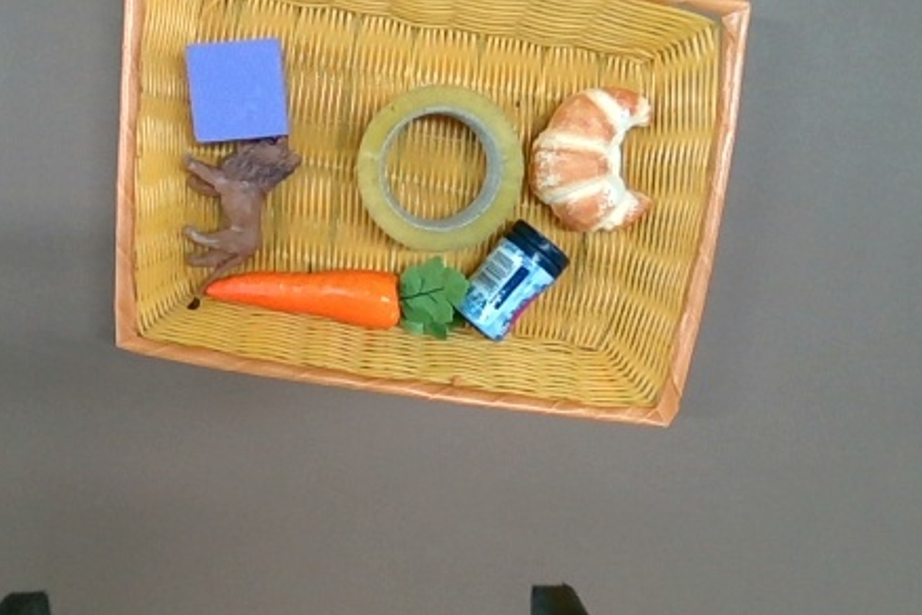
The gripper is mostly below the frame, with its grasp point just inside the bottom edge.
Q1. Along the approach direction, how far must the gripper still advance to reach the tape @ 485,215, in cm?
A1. About 39.6 centimetres.

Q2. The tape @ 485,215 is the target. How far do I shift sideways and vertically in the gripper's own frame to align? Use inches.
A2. Right: 4.2 inches; up: 2.9 inches.

